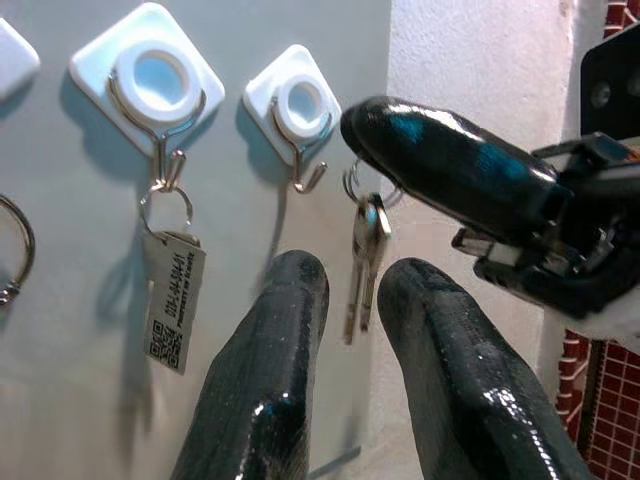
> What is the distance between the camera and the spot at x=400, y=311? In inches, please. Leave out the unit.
4
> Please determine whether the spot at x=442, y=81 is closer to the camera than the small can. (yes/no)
no small can in this image
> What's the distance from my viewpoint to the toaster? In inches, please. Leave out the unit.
not in the image
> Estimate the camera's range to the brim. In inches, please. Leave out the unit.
no brim in this image
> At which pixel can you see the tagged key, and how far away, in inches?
x=172, y=311, 6 inches
